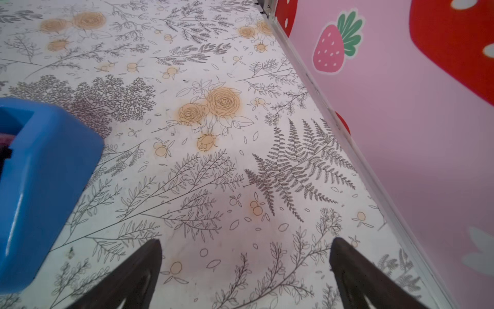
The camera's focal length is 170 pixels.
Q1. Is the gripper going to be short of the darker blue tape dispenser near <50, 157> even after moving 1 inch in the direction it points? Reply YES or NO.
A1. YES.

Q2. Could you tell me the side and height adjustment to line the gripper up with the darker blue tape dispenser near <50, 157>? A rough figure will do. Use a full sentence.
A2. For a straight-on approach to the darker blue tape dispenser near <50, 157>, shift the end effector 5 inches left and 1 inch up.

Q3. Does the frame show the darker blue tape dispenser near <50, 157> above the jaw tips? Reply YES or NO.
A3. YES.

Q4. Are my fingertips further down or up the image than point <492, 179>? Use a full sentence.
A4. The fingertips are further down in the image.

